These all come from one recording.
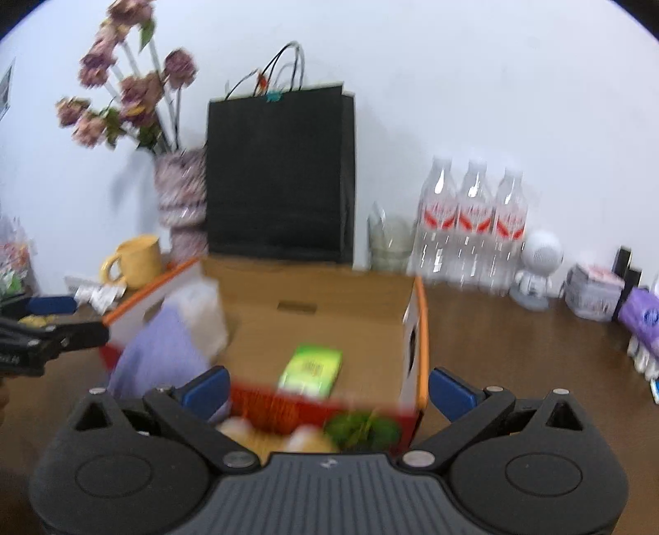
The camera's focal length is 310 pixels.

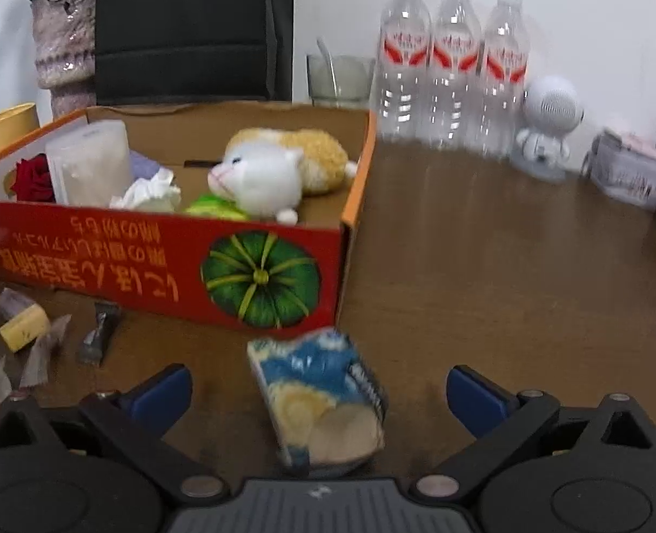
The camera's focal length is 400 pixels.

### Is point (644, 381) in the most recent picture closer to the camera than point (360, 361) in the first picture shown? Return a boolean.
True

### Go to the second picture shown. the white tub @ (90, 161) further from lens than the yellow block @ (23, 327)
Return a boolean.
True

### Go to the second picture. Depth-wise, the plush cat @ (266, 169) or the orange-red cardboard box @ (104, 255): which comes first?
The orange-red cardboard box

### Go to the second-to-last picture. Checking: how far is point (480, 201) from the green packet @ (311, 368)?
0.383 meters

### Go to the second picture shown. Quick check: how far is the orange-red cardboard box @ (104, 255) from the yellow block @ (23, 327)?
0.070 meters

